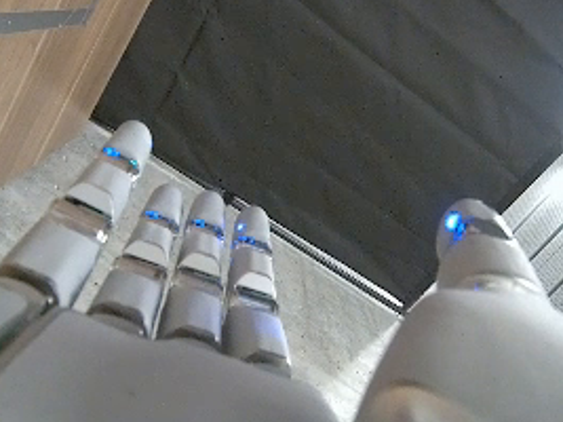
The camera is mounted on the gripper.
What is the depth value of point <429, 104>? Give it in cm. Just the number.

97.1

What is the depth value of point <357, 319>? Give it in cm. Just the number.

102.9

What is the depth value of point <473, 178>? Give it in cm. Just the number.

105.5

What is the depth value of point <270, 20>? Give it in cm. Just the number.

86.6

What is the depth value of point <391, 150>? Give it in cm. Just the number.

101.0

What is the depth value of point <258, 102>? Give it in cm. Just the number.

93.5

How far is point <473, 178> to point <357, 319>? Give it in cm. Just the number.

39.3

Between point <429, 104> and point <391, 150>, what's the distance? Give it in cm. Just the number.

11.5

